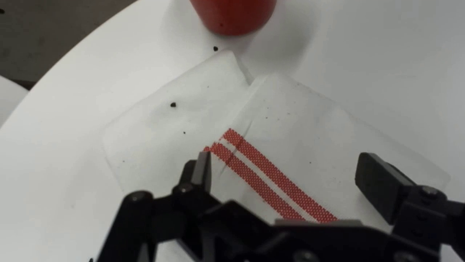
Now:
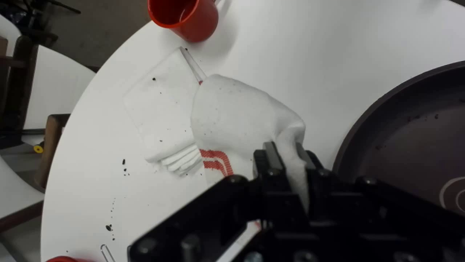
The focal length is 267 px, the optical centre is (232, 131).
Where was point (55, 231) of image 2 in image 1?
out of view
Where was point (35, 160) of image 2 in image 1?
out of view
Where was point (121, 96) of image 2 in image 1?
[81, 131]
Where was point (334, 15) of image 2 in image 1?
out of view
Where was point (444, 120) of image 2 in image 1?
out of view
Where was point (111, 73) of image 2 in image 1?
[61, 89]
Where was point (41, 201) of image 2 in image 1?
out of view
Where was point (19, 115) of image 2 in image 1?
out of view
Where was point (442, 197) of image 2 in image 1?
out of view
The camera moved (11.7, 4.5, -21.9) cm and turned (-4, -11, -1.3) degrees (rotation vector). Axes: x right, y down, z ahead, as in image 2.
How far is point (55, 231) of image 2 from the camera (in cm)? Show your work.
Match in image 1: out of view, so can't triangulate
Depth ≈ 54.9 cm
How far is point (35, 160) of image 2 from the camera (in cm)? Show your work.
Match in image 1: out of view, so can't triangulate
Depth ≈ 108.2 cm
